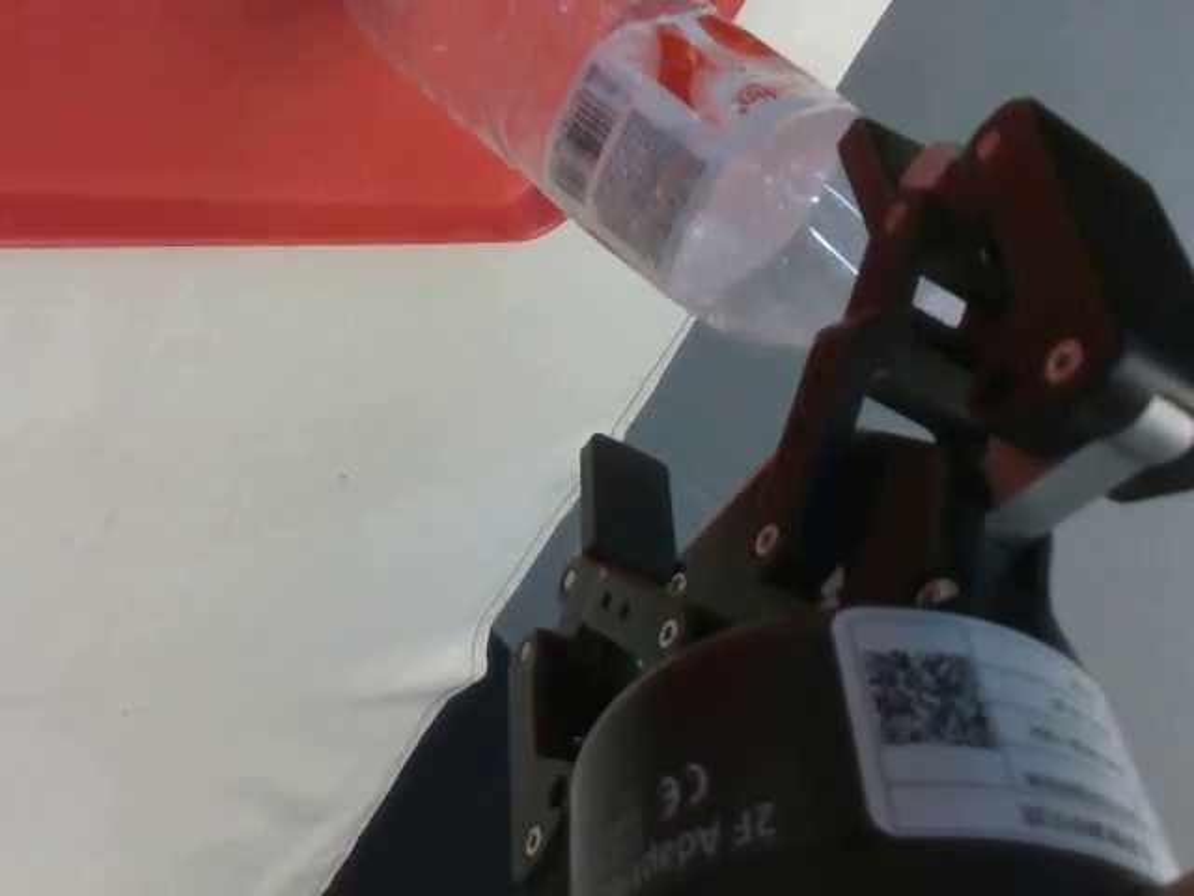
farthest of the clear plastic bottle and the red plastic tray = the red plastic tray
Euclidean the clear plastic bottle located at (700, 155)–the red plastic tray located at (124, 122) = 17 centimeters
